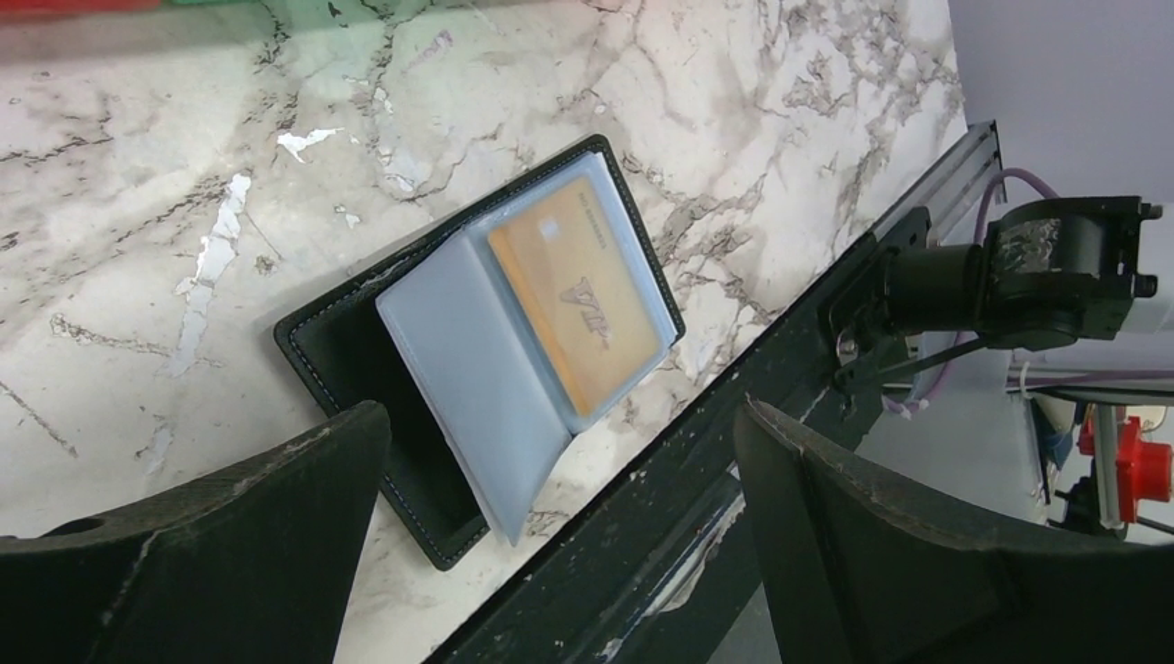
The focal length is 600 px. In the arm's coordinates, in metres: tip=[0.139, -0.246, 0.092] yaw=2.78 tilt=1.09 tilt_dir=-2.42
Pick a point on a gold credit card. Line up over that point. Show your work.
Gold credit card: at (555, 249)
Going straight down, the gripper lands at: (445, 401)
Offset right in the image ≈ 0.051 m
Offset up in the image ≈ 0.057 m
Image right, in the arm's axes = (cos(yaw), sin(yaw)) = (cos(2.78), sin(2.78)) = (-0.935, 0.354)
Image up, in the arm's axes = (-sin(yaw), cos(yaw)) = (-0.354, -0.935)
Move = offset right · image right + offset up · image up = 0.051 · (-0.935, 0.354) + 0.057 · (-0.354, -0.935) = (-0.068, -0.035) m
Goal = tip + move = (0.139, -0.246) + (-0.068, -0.035) = (0.071, -0.281) m
Length of the move = √((-0.068)² + (-0.035)²) = 0.076 m
Lined up already (within 0.02 m)? 0.076 ≥ 0.02, so no
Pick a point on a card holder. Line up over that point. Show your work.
Card holder: at (331, 338)
Going straight down, the gripper lands at: (445, 401)
Offset right in the image ≈ -0.031 m
Offset up in the image ≈ 0.020 m
Image right, in the arm's axes = (cos(yaw), sin(yaw)) = (cos(2.78), sin(2.78)) = (-0.935, 0.354)
Image up, in the arm's axes = (-sin(yaw), cos(yaw)) = (-0.354, -0.935)
Move = offset right · image right + offset up · image up = -0.031 · (-0.935, 0.354) + 0.020 · (-0.354, -0.935) = (0.022, -0.030) m
Goal = tip + move = (0.139, -0.246) + (0.022, -0.030) = (0.161, -0.276) m
Length of the move = √(0.022² + (-0.030)²) = 0.037 m
Lined up already (within 0.02 m)? 0.037 ≥ 0.02, so no
